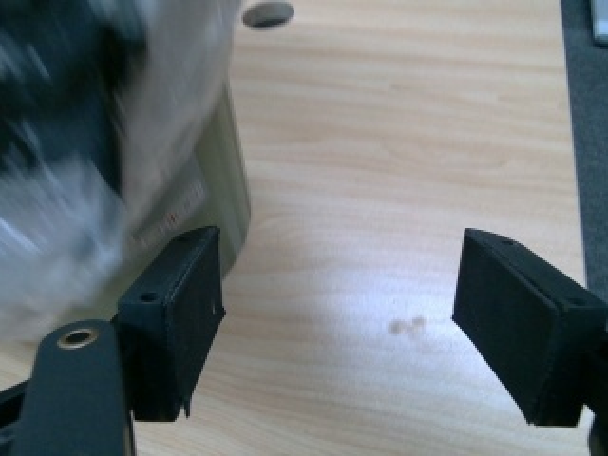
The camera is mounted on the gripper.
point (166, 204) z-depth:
156 mm
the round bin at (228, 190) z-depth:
198 mm
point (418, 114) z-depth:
286 mm
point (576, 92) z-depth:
1204 mm
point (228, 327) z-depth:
217 mm
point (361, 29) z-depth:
349 mm
